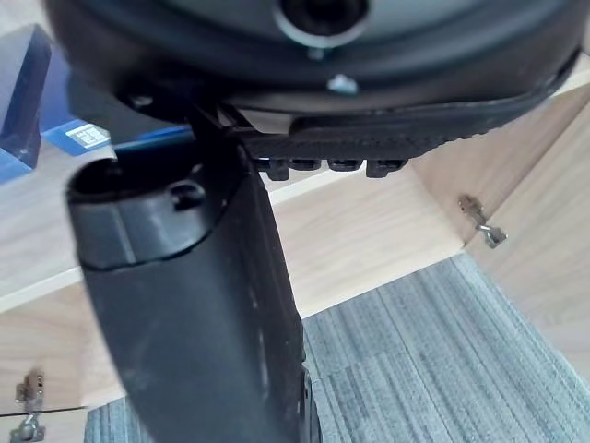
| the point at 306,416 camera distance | 8.1 centimetres |
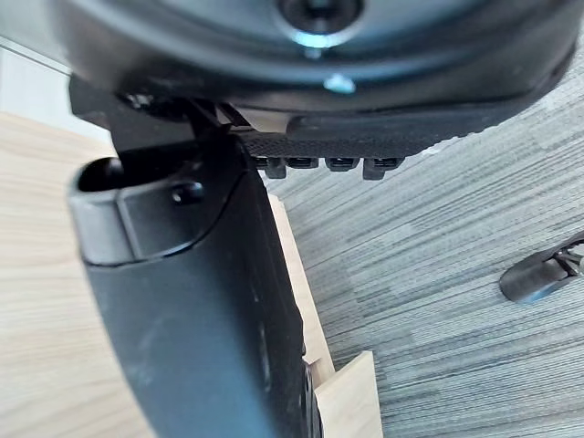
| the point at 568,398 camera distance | 46.4 centimetres |
